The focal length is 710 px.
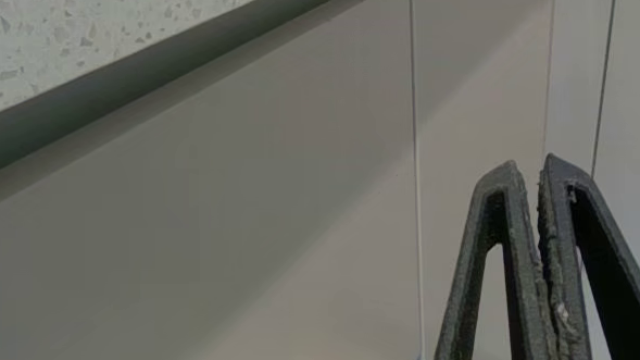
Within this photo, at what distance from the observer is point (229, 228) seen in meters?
0.330

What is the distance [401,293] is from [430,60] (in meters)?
0.171

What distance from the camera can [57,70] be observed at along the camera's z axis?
0.207m

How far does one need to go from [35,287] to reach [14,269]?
11 mm

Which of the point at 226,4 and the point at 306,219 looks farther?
the point at 306,219

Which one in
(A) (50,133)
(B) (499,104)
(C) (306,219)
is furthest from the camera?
(B) (499,104)

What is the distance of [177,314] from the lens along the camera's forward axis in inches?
12.30

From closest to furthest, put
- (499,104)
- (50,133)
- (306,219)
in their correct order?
1. (50,133)
2. (306,219)
3. (499,104)

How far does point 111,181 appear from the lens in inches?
10.53

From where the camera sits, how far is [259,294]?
362 mm

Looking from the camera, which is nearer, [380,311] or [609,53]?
[380,311]

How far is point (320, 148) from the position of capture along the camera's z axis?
38.1cm

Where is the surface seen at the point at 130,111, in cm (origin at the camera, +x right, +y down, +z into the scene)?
(-6.6, -2.4, 27.3)

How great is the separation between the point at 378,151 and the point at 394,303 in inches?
5.16

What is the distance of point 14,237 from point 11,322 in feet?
0.093

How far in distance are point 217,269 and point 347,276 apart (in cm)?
12.8

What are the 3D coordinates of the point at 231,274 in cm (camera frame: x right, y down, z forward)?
(-3.9, 4.4, 33.9)

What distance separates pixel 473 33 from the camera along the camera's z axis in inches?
21.05

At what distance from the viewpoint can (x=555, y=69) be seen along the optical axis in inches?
29.79

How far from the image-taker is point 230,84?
0.309 meters

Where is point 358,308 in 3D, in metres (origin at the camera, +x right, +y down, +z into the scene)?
(0.026, 0.085, 0.466)

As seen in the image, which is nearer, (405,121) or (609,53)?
(405,121)

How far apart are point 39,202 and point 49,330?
4.6 centimetres
